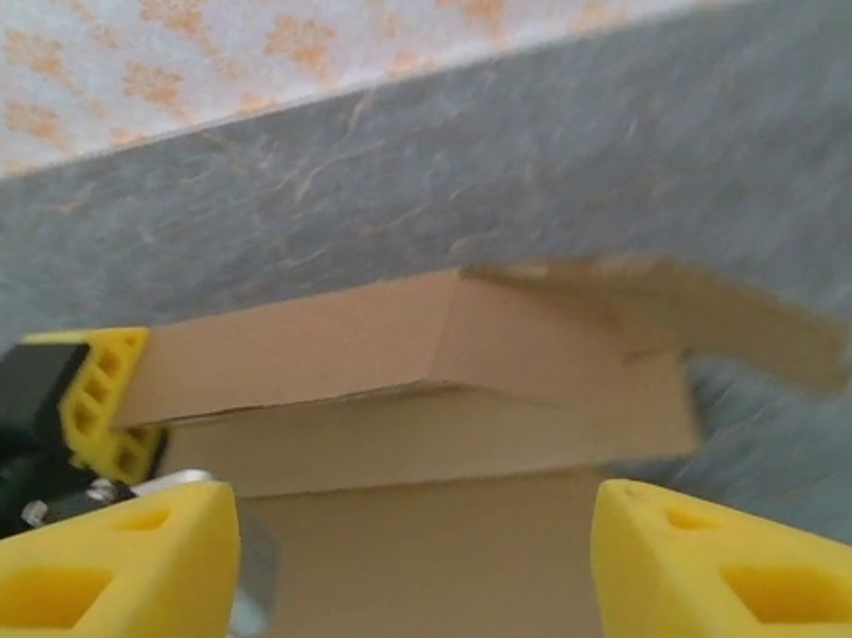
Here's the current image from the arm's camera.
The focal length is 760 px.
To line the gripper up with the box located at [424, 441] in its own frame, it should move 0.6 cm to the right and 19.7 cm down.
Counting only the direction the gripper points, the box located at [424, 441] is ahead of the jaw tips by 23.7 cm.
